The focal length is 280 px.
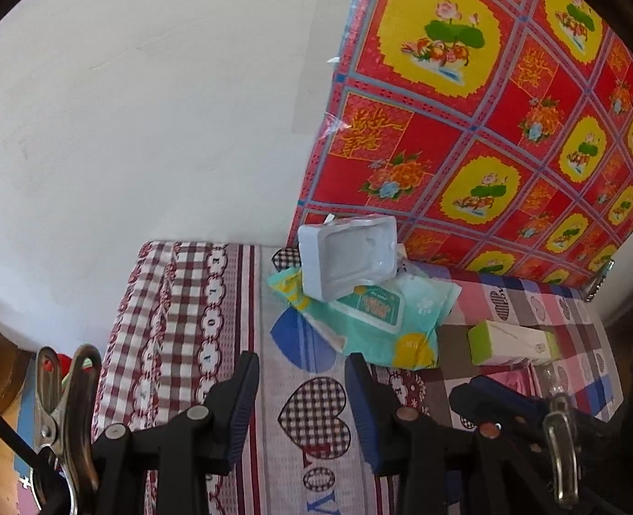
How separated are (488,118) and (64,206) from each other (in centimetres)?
50.7

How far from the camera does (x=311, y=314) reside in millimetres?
282

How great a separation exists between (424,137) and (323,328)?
0.221 meters

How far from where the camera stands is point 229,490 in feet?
0.567

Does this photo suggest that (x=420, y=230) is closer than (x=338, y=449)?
No

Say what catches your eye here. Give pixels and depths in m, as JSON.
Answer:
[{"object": "white plastic tray", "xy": [346, 256], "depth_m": 0.297}, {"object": "teal wet-wipe pack", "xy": [376, 325], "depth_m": 0.304}, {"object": "green-and-white carton", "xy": [514, 348], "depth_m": 0.310}]

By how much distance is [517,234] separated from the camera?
385 millimetres

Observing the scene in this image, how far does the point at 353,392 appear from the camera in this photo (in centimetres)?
9.8

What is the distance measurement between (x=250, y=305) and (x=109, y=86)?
0.277 metres

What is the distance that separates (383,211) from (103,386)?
1.212 ft

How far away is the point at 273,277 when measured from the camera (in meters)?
0.309

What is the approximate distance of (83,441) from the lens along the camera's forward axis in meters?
0.038

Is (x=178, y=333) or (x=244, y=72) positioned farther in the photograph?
(x=178, y=333)

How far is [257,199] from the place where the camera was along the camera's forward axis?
1.005 feet

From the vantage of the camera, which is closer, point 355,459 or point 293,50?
point 293,50

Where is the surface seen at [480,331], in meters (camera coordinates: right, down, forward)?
(0.225, 0.094, 0.328)

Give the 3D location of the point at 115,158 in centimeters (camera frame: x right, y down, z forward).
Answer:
(-20.8, -11.2, 23.0)

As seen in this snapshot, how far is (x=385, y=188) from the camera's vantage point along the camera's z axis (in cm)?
30.4
